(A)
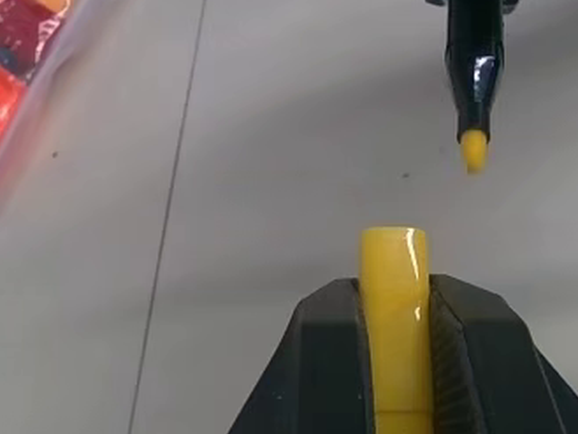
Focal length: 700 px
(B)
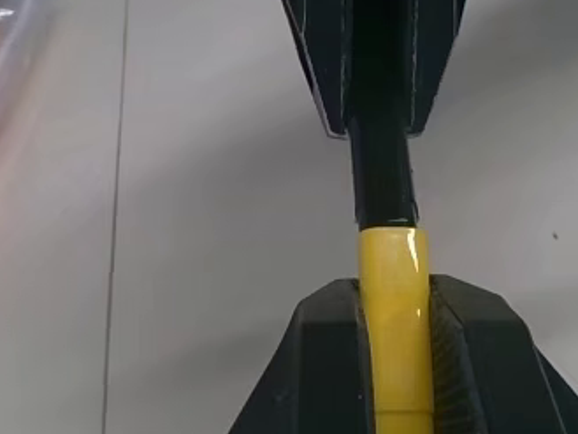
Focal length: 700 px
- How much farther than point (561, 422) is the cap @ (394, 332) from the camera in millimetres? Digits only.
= 25
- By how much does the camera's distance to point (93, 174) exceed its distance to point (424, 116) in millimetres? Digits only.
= 207
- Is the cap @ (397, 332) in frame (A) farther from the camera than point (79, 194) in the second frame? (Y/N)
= N
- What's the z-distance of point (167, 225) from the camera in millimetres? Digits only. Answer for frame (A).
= 294
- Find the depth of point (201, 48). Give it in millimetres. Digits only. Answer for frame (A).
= 355
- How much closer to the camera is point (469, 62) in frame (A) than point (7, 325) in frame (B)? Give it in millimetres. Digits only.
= 188
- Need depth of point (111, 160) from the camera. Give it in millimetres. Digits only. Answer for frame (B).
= 317
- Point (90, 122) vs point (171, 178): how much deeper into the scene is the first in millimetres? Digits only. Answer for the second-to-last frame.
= 48
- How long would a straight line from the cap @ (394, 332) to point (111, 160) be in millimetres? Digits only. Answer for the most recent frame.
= 248
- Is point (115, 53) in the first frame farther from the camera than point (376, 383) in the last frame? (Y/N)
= Y
